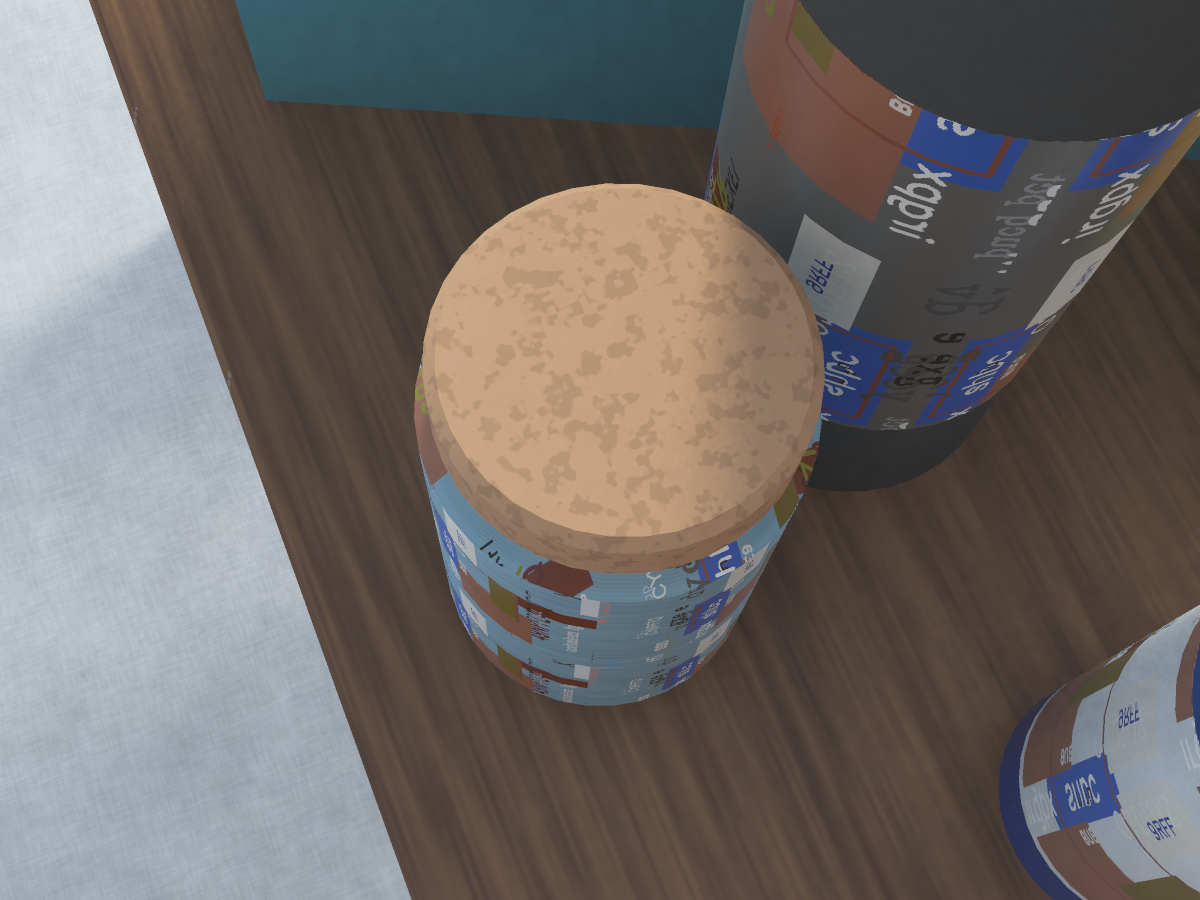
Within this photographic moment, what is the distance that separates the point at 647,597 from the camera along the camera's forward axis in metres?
0.233

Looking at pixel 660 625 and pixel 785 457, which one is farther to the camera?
pixel 660 625

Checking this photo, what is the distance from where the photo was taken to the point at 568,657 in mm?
275

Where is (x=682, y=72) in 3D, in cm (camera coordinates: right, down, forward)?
(2.0, -8.9, 35.2)

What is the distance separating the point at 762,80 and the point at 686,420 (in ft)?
0.183

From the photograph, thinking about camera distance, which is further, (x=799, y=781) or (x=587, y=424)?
(x=799, y=781)

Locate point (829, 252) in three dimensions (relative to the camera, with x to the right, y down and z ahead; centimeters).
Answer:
(3.8, -3.3, 24.7)

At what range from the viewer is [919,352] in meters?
0.268

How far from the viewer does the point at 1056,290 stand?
25.3 cm

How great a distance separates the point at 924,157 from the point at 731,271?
0.115 ft

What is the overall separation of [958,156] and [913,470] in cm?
13.8

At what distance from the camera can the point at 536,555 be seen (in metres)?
0.231

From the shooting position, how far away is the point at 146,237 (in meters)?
1.368

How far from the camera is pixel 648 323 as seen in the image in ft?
0.746

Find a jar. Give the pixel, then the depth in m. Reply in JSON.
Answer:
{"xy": [614, 434], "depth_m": 0.221}

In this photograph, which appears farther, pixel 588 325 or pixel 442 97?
pixel 442 97

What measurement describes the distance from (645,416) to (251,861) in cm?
105.5

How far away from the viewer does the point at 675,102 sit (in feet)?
1.194
